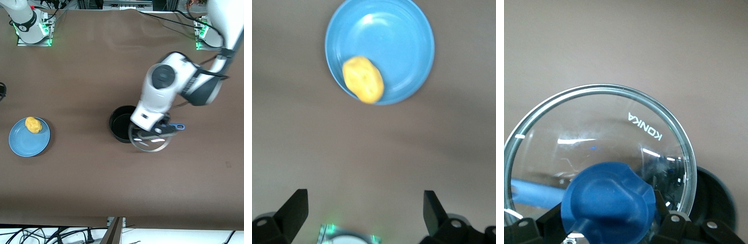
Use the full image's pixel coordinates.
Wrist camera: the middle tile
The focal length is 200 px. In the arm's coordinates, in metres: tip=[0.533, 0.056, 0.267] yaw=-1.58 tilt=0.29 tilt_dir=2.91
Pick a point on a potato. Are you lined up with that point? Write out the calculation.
Potato: at (363, 78)
Where the gripper would land: (382, 102)
Error right in the image ≈ -0.031 m
Error up in the image ≈ 0.054 m
Image right, in the arm's axes = (cos(yaw), sin(yaw)) = (cos(-1.58), sin(-1.58)) = (-0.009, -1.000)
Image up, in the arm's axes = (-sin(yaw), cos(yaw)) = (1.000, -0.009)
Move = error right × image right + error up × image up = -0.031 × (-0.009, -1.000) + 0.054 × (1.000, -0.009) = (0.054, 0.031) m
Goal = tip + move = (0.533, 0.056) + (0.054, 0.031) = (0.587, 0.087) m
Distance to move = √(0.054² + 0.031²) = 0.062 m
Lined up (within 0.02 m)? 0.062 ≥ 0.02, so no
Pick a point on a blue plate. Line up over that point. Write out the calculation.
Blue plate: at (401, 44)
Where the gripper would land: (382, 102)
Error right in the image ≈ 0.036 m
Error up in the image ≈ 0.110 m
Image right, in the arm's axes = (cos(yaw), sin(yaw)) = (cos(-1.58), sin(-1.58)) = (-0.009, -1.000)
Image up, in the arm's axes = (-sin(yaw), cos(yaw)) = (1.000, -0.009)
Move = error right × image right + error up × image up = 0.036 × (-0.009, -1.000) + 0.110 × (1.000, -0.009) = (0.110, -0.037) m
Goal = tip + move = (0.533, 0.056) + (0.110, -0.037) = (0.643, 0.019) m
Distance to move = √(0.110² + (-0.037)²) = 0.116 m
Already lined up (within 0.02 m)? 0.116 ≥ 0.02, so no
